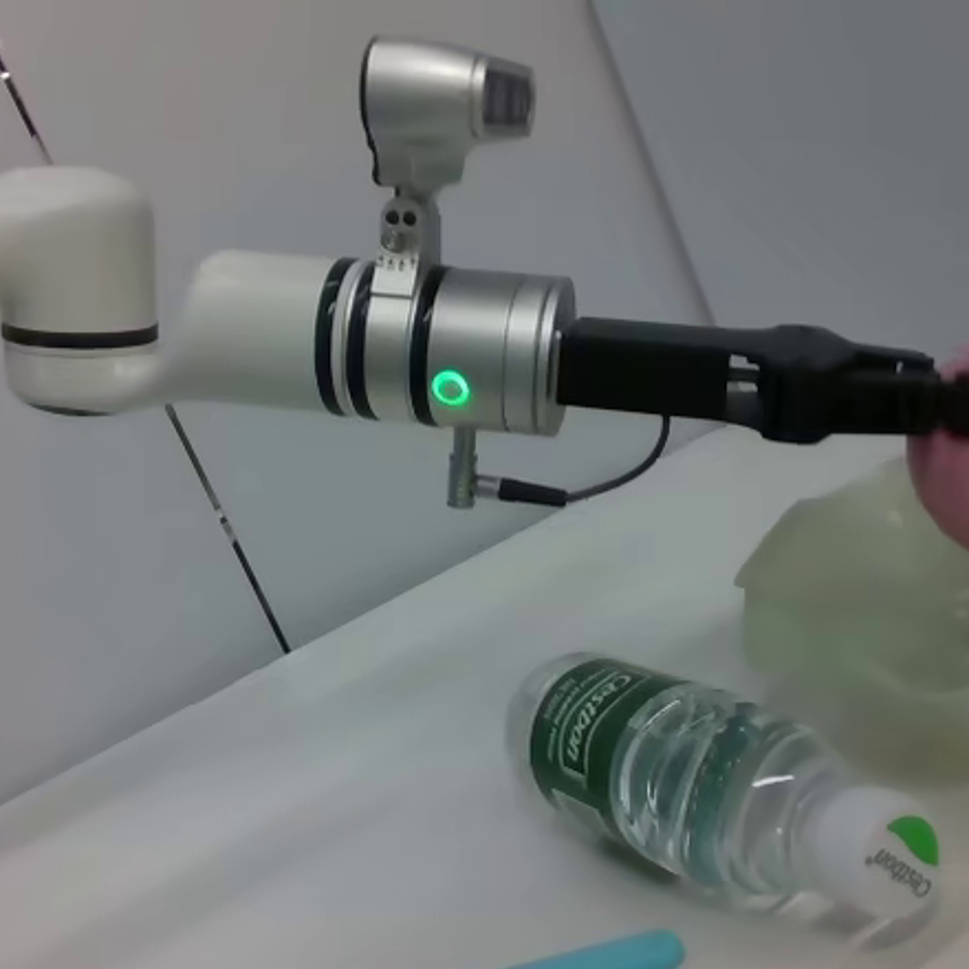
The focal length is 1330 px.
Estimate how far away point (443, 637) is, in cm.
76.0
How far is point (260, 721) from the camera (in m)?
0.750
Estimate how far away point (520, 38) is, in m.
0.862
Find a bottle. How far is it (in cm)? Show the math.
Position in the image: (668, 765)
Opposite edges: (686, 885), (765, 713)
Apparent size = √((765 − 686)² + (885 − 713)²) = 189 px
Real size ≈ 5.9 cm
Distance = focal length × real size ÷ apparent size = 1330 × 5.9 ÷ 189 = 41.5 cm
